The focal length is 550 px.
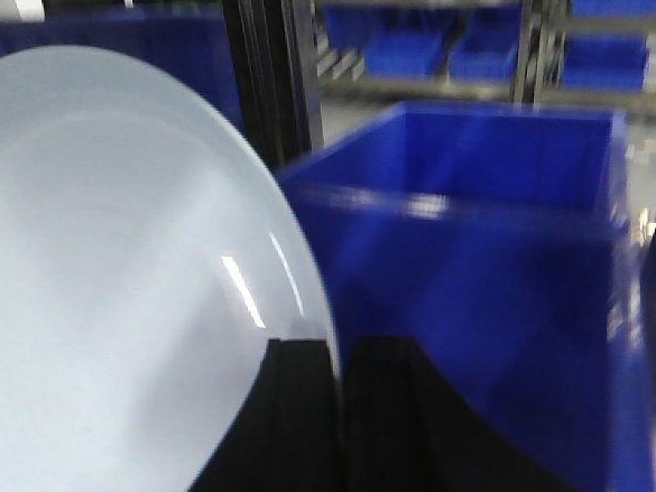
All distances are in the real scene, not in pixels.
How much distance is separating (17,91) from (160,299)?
0.078 metres

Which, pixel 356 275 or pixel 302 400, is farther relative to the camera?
pixel 356 275

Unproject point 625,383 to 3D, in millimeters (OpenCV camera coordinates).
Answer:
(138, 64, 260)

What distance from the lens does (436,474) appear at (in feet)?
0.242

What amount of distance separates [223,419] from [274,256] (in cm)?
5.2

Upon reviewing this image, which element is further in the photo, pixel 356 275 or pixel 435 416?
pixel 356 275

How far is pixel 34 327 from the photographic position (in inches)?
7.14

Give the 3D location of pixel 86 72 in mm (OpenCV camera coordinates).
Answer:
(-71, -51, 164)

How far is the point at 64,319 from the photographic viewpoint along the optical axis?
18.0cm

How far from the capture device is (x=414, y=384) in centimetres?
9.8

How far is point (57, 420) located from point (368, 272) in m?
0.339

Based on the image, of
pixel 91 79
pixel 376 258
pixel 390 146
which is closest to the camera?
pixel 91 79

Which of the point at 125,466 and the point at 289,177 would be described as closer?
the point at 125,466

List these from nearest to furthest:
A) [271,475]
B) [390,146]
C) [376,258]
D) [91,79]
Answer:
1. [271,475]
2. [91,79]
3. [376,258]
4. [390,146]

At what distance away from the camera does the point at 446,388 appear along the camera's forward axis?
9.7 cm

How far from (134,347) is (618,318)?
255 millimetres

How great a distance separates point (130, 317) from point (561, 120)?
75.5 centimetres

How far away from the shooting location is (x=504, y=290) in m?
0.431

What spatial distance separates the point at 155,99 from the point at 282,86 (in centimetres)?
66.9

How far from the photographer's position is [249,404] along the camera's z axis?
96 millimetres

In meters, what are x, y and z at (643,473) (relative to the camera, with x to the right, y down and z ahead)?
(0.121, 0.087, 0.216)

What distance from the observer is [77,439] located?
0.587ft

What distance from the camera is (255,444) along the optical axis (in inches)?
3.35
